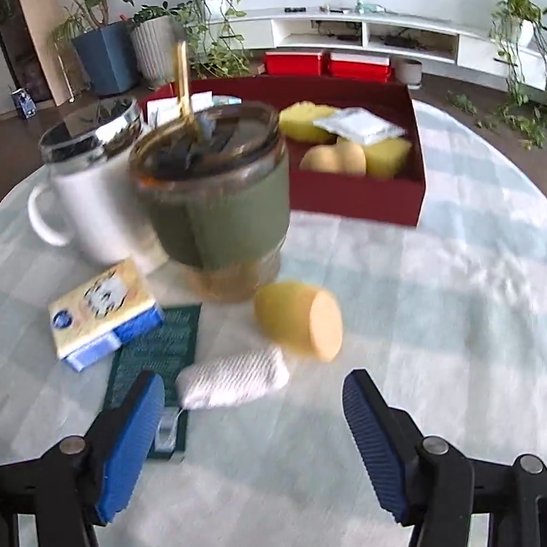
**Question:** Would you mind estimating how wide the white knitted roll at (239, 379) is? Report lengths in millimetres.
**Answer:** 25 millimetres.

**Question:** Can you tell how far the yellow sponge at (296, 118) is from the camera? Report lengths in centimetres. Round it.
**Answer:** 35 centimetres.

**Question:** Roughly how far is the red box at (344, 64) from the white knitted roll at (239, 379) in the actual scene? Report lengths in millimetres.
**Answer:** 1984 millimetres.

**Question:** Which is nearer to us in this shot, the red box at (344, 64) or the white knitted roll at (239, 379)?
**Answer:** The white knitted roll.

